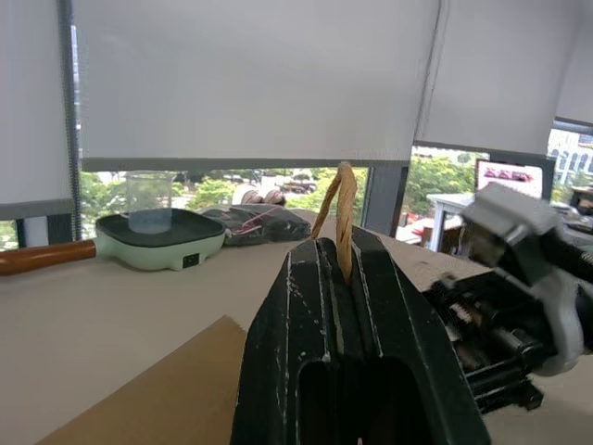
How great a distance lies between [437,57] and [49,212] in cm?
119.4

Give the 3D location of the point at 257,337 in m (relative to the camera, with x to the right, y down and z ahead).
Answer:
(-0.007, 0.020, 0.063)

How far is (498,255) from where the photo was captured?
184mm

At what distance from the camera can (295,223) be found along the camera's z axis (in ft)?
2.364

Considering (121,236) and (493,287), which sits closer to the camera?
(493,287)

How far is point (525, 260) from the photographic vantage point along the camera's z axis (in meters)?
0.175

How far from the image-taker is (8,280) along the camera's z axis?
0.459 m

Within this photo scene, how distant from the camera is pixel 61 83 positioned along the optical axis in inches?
24.23

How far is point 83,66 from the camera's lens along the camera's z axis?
0.649 m

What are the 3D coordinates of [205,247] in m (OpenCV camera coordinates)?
(-0.147, 0.038, 0.568)

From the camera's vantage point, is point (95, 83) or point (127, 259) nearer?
point (127, 259)

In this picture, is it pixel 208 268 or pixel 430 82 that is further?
pixel 430 82

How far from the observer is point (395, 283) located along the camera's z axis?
0.224ft

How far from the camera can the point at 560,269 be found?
169 millimetres

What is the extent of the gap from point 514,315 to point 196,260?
461 millimetres

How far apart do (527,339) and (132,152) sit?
0.761 m

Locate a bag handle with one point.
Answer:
(341, 217)

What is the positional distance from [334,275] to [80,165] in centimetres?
75.7
